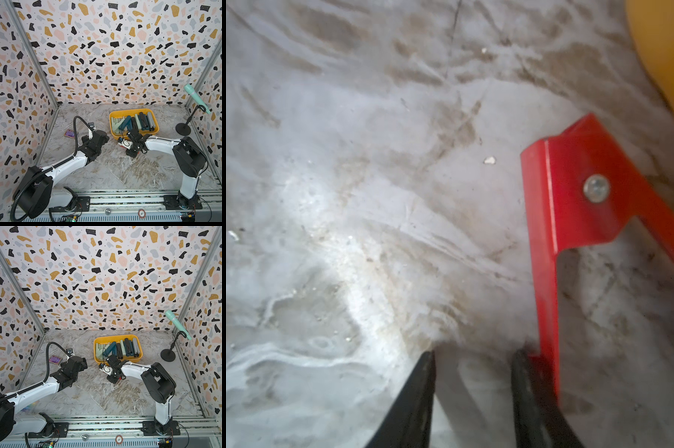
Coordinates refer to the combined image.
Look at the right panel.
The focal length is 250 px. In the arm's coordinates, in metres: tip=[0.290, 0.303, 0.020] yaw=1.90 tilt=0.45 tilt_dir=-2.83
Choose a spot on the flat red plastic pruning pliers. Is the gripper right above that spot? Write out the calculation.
Flat red plastic pruning pliers: at (579, 202)
Where the gripper would land: (476, 363)
Error right in the picture ≈ 0.025 m
Error up in the picture ≈ 0.056 m
Picture right, in the arm's axes = (cos(yaw), sin(yaw)) = (cos(1.90), sin(1.90)) = (-0.323, 0.946)
Picture up, in the arm's axes = (-sin(yaw), cos(yaw)) = (-0.946, -0.323)
Move = error right * picture right + error up * picture up = 0.025 * (-0.323, 0.946) + 0.056 * (-0.946, -0.323) = (-0.061, 0.006) m
Target = tip + move = (0.290, 0.303) + (-0.061, 0.006) = (0.229, 0.309) m
Length of the move = sqrt((-0.061)^2 + 0.006^2) = 0.061 m
Lined up (within 0.02 m)? 0.061 >= 0.02, so no
